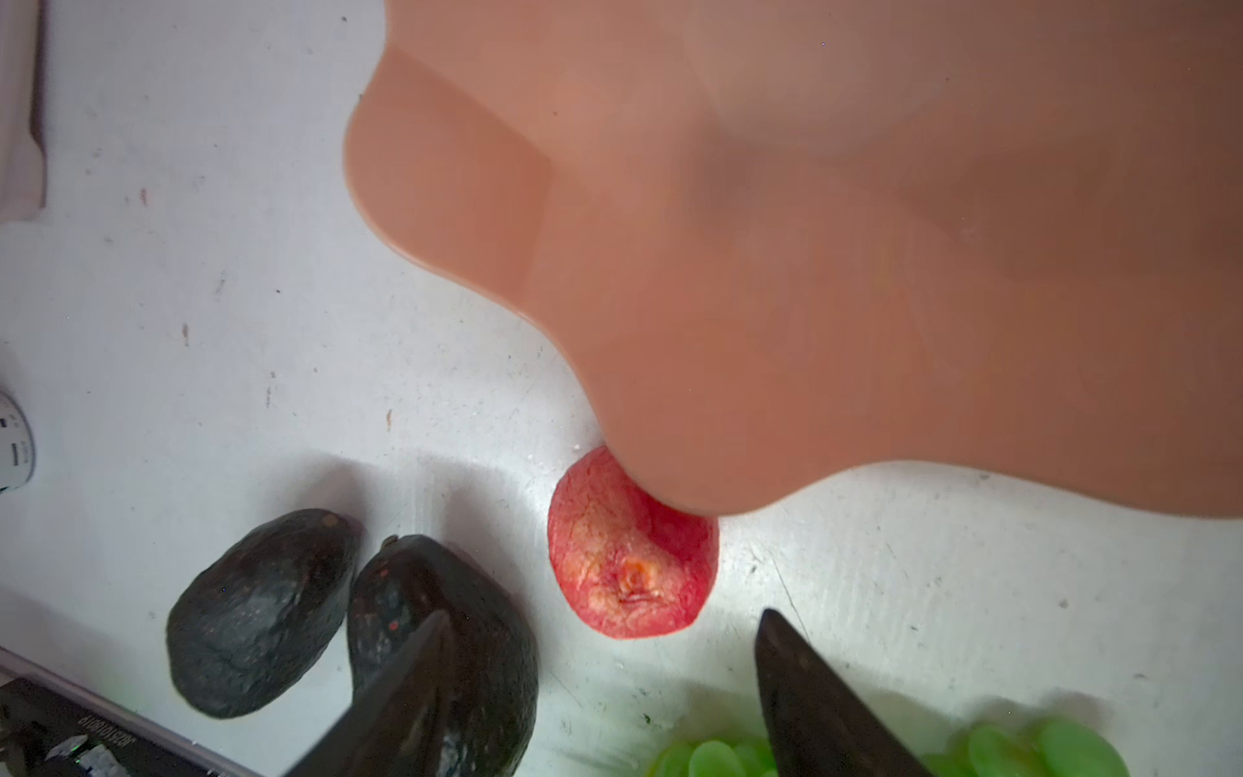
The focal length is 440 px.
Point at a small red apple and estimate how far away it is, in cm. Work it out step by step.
Location: (632, 554)
Edge pixels: (550, 506), (703, 605)
Size in pixels = sqrt((703 - 550)^2 + (605 - 506)^2) = 182 px
Actual size ≈ 5.2 cm
Depth = focal length * actual size / size in pixels = 440 * 5.2 / 182 = 12.6 cm
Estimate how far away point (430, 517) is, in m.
0.197
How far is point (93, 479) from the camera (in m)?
0.256
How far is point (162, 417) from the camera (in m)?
0.233
